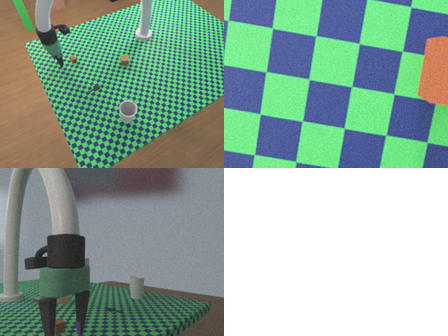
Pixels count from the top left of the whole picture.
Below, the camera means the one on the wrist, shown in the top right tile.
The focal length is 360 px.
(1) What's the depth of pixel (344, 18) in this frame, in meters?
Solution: About 0.14 m from the camera.
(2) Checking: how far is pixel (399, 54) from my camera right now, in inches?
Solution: Estimated at 6 in.
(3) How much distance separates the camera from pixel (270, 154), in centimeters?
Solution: It's roughly 15 cm from the lens.
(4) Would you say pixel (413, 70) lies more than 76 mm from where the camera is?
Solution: Yes
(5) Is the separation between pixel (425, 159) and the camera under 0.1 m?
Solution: No
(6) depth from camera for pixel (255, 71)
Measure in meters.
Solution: Estimated at 0.15 m.
